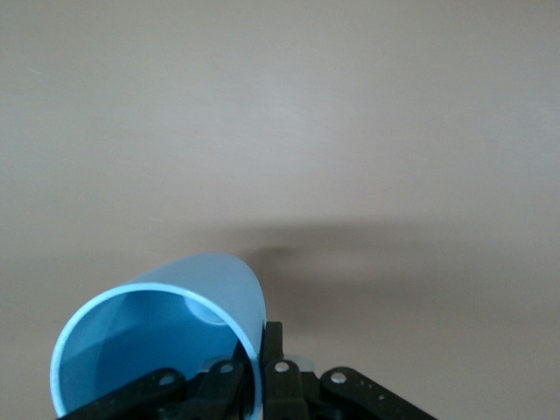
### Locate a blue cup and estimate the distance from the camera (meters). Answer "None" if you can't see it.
(174, 314), 0.20 m

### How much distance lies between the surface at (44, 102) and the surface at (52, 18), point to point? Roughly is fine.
0.07 m

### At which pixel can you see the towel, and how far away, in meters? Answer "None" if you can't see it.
None

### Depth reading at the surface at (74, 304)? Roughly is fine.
0.33 m

